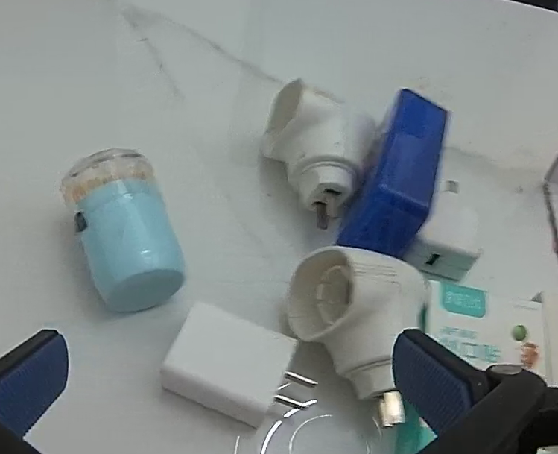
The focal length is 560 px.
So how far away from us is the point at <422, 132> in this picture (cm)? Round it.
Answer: 29
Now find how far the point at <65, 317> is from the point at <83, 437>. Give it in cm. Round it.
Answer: 6
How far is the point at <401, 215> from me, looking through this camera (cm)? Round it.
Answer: 27
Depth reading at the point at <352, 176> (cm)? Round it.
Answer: 29
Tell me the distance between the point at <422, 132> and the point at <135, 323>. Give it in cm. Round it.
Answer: 18
